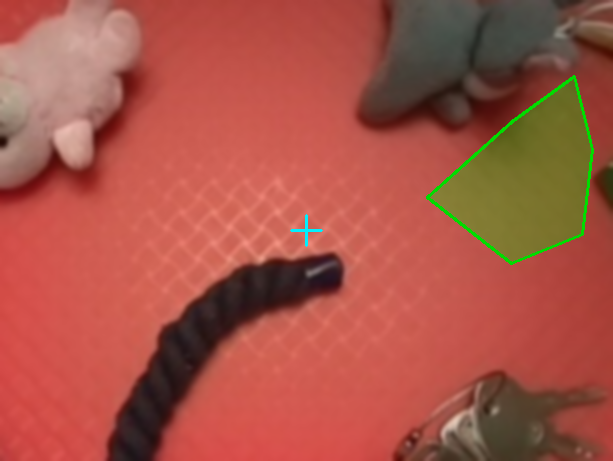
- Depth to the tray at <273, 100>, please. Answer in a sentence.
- Seen from the camera, the tray at <273, 100> lies at a depth of 0.31 meters.
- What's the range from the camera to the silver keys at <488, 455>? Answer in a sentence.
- Relative to the camera, the silver keys at <488, 455> sit at a depth of 0.28 meters.
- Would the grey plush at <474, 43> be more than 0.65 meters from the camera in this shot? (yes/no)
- No.
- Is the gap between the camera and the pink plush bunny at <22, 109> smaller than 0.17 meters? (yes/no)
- No.
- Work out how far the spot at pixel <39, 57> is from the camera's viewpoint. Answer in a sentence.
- The spot at pixel <39, 57> is at a depth of 0.28 meters.
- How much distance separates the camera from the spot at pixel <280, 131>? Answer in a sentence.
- Judging by eye, the spot at pixel <280, 131> is 0.31 meters from the camera.
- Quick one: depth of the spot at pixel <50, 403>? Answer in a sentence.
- The camera is separated from the spot at pixel <50, 403> by 0.27 meters.
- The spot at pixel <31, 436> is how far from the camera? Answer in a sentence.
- From the lens, the spot at pixel <31, 436> is about 0.27 meters away.
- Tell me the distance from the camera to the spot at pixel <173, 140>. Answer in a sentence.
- The camera sees the spot at pixel <173, 140> at a depth of 0.30 meters.
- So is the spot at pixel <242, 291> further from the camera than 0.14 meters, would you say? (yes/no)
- Yes.
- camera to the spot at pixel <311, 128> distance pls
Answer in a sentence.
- The estimated depth of the spot at pixel <311, 128> from the camera is 0.31 meters.
